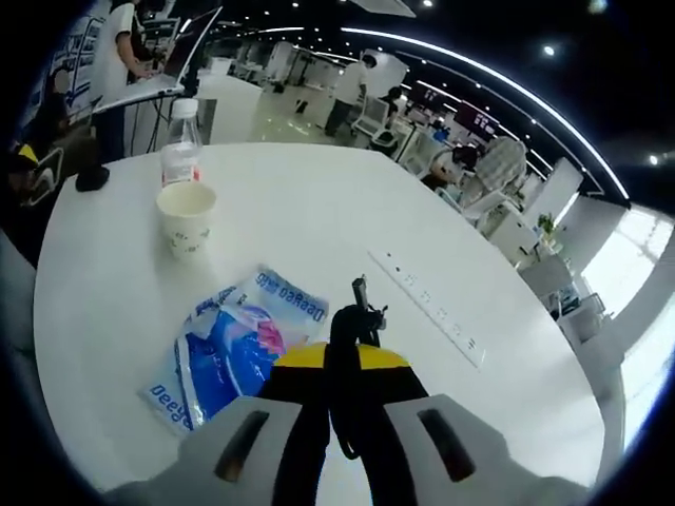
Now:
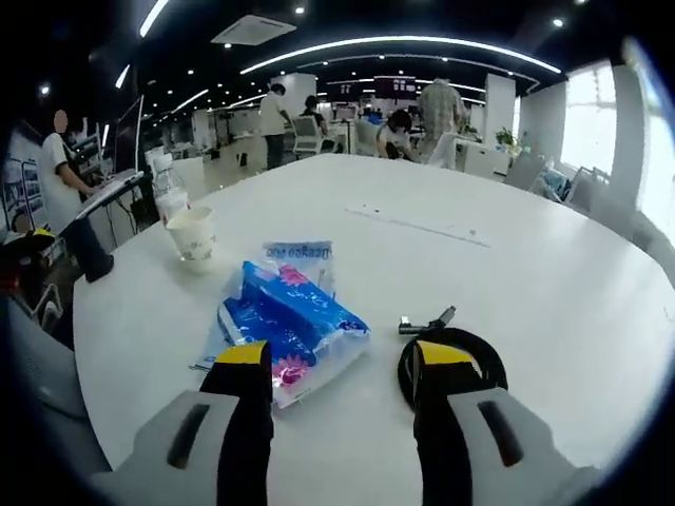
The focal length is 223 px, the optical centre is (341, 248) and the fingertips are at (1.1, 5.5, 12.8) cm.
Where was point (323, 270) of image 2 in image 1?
[307, 336]
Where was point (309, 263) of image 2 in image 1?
[297, 316]
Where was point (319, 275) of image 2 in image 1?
[299, 343]
